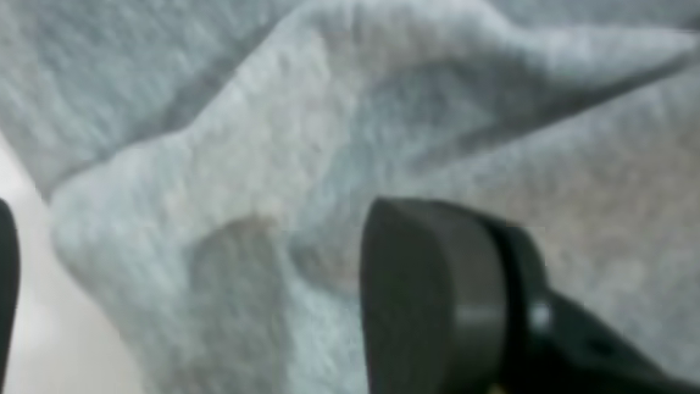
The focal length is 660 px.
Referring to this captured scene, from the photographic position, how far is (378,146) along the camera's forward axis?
0.135 metres

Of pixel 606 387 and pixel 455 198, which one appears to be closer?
pixel 606 387

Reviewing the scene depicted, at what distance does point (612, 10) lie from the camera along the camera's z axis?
5.32 inches

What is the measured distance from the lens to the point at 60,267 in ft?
0.557

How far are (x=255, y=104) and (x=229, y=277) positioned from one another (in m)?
0.041

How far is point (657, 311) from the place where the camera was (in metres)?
0.141

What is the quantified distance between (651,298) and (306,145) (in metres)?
0.073

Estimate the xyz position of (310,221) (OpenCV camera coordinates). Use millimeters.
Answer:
(-9, 5, 144)

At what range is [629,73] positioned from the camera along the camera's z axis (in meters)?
0.137

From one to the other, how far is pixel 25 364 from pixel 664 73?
174mm

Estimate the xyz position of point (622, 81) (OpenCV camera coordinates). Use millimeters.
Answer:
(48, -20, 137)

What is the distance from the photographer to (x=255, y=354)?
0.510 feet

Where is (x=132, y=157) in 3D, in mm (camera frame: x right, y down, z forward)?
(-51, -10, 152)

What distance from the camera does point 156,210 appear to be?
150mm

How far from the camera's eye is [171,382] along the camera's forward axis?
6.21 inches

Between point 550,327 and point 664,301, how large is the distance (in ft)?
0.237

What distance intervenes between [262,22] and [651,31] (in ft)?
0.233

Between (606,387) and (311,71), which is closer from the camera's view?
(606,387)

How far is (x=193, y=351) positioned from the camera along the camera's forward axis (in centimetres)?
15.6

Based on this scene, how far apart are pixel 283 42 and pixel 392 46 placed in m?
0.021

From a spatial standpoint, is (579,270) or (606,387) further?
(579,270)
